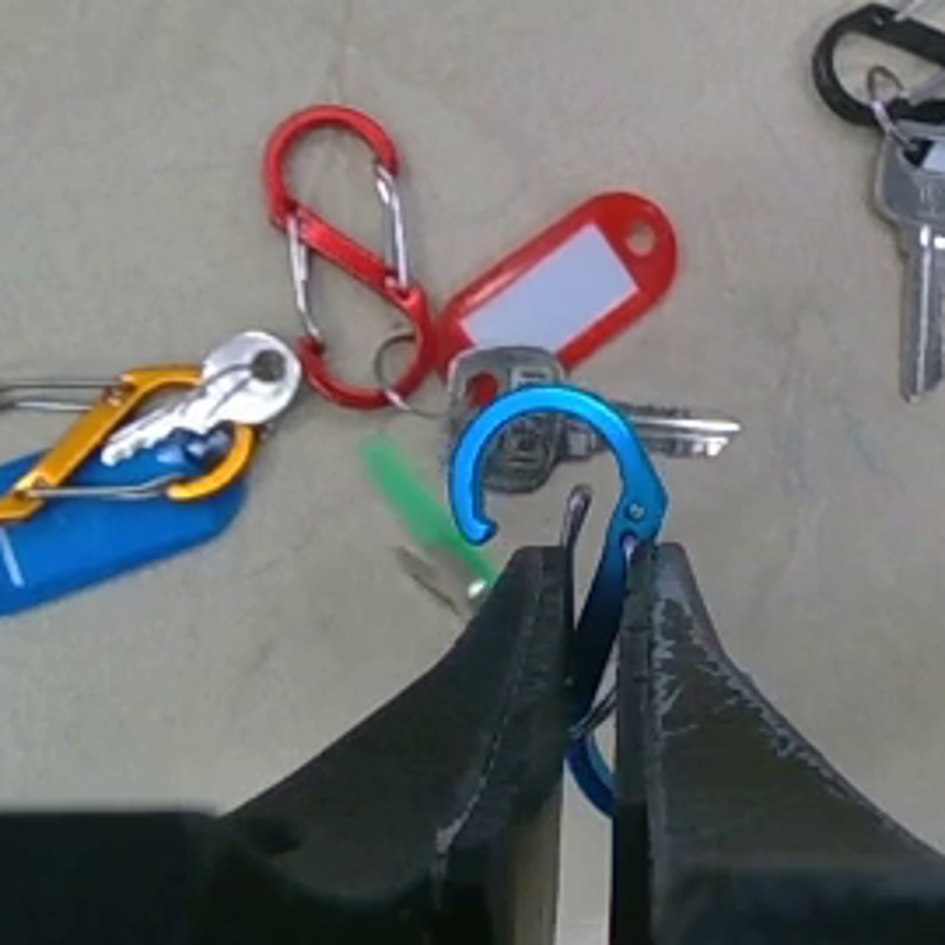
The gripper is over the red tag @ column 596, row 267 and must go to the blue tag @ column 75, row 544. Which way across the image should it move, left or right?
Answer: left
Which would be the incorrect pick if the instruction was 'take the one on the right in this view', the red tag @ column 596, row 267 or the blue tag @ column 75, row 544?
Answer: the blue tag
In a left-to-right mirrored copy of this picture, which half holds the blue S-shaped clip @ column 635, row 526: right or left?
Answer: left
After exchanging the positions of the red tag @ column 596, row 267 and the blue S-shaped clip, would the camera see the blue S-shaped clip as the more distant of the two?
Answer: yes
Is the claim 'the red tag @ column 596, row 267 is nearer the camera than the blue S-shaped clip' true?
Answer: no
Which half of a mirrored copy of this photo contains the blue S-shaped clip, right or left?
Answer: left
